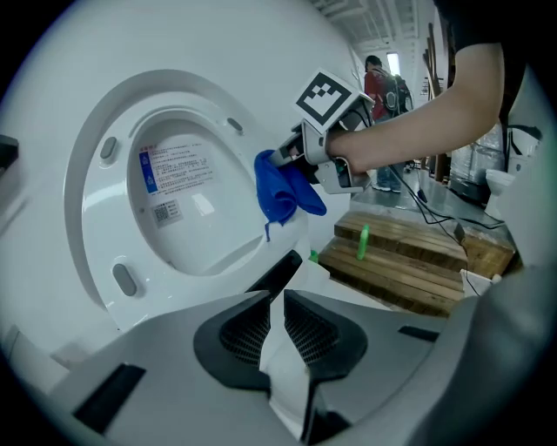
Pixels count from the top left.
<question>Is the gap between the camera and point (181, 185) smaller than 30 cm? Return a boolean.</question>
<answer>True</answer>
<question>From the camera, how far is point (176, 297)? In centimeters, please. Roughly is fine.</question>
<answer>13 cm</answer>
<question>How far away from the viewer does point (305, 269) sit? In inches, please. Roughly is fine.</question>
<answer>13 in</answer>
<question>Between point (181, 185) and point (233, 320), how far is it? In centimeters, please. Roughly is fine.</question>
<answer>25 cm</answer>
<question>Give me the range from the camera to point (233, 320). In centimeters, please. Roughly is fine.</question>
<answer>6 cm</answer>
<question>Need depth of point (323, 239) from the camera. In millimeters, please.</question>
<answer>936 mm</answer>
